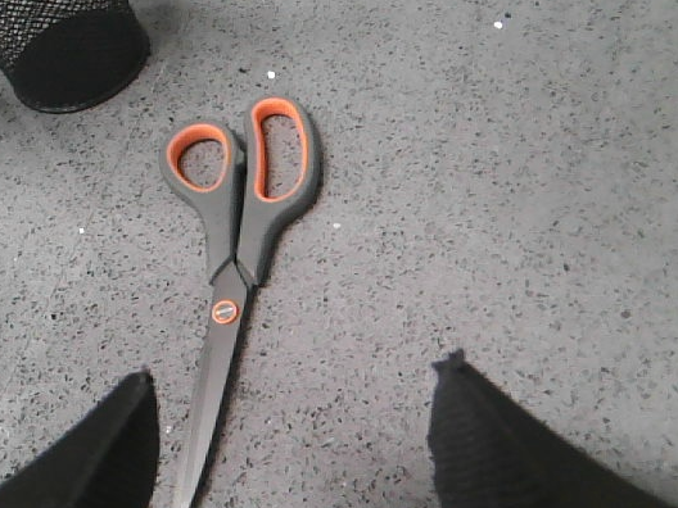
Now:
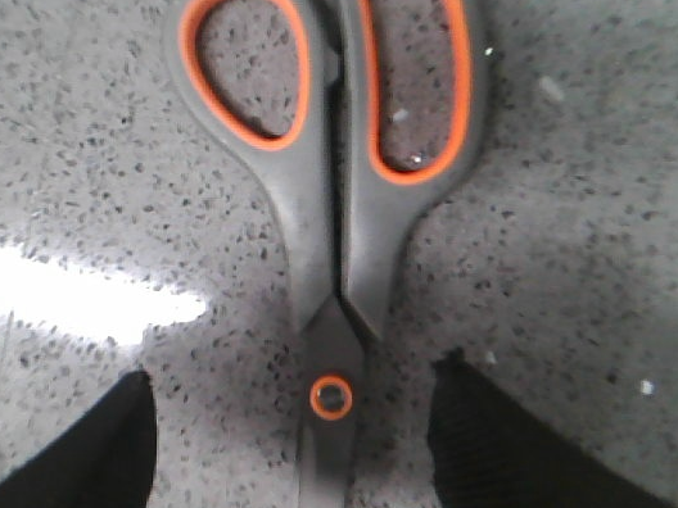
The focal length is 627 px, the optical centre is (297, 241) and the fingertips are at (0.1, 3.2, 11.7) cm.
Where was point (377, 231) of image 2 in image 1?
[256, 224]
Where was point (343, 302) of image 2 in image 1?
[236, 260]
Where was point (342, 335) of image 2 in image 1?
[233, 279]
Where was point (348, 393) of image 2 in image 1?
[234, 308]
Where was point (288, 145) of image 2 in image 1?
[213, 189]
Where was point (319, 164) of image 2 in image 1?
[228, 197]
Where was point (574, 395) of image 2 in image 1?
[377, 318]
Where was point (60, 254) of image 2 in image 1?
[88, 259]
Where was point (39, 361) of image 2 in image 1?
[62, 315]
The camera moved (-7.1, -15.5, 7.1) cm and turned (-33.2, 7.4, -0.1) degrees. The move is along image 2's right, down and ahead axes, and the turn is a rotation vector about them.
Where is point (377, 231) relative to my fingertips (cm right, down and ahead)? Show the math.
In image 1: (256, 224)
Lens distortion: small
Corrected for the turn = (256, 224) rotated by (33.2, -7.4, 0.1) degrees = (153, -200)
Shift in y = -200 − 231 = -431 px
Pixels from centre = -200 − 241 = -441 px
Depth = (focal length × move down − pixels from centre × move ahead) ÷ shift = (627 × (-15.5) − (-441) × 7.1) ÷ (-431) = (-9718.5 − (-3131.1)) ÷ (-431) = -6587.4 ÷ (-431) = 15.3 cm
Right of the camera = (x − centre x) × depth ÷ focal length = (377 − 297) × 15.3 ÷ 627 = 2.0 cm
Down from the camera = (y − centre y) × depth ÷ focal length = (231 − 241) × 15.3 ÷ 627 = -0.2 cm
From the fingertips = (right, down, depth) − fingertips = (2.0, -0.2, 15.3) − (0.1, 3.2, 11.7) = (1.9, -3.4, 3.6) cm
Between the fingers? no
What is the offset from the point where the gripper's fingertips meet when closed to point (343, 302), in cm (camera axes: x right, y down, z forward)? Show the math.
In image 1: (236, 260)
Lens distortion: small
Corrected for the turn = (236, 260) rotated by (33.2, -7.4, 0.1) degrees = (132, -148)
Shift in y = -148 − 302 = -450 px
Pixels from centre = -148 − 241 = -389 px
Depth = (focal length × move down − pixels from centre × move ahead) ÷ shift = (627 × (-15.5) − (-389) × 7.1) ÷ (-450) = (-9718.5 − (-2761.9)) ÷ (-450) = -6956.6 ÷ (-450) = 15.5 cm
Right of the camera = (x − centre x) × depth ÷ focal length = (343 − 297) × 15.5 ÷ 627 = 1.1 cm
Down from the camera = (y − centre y) × depth ÷ focal length = (302 − 241) × 15.5 ÷ 627 = 1.5 cm
From the fingertips = (right, down, depth) − fingertips = (1.1, 1.5, 15.5) − (0.1, 3.2, 11.7) = (1.0, -1.7, 3.8) cm
Between the fingers? no
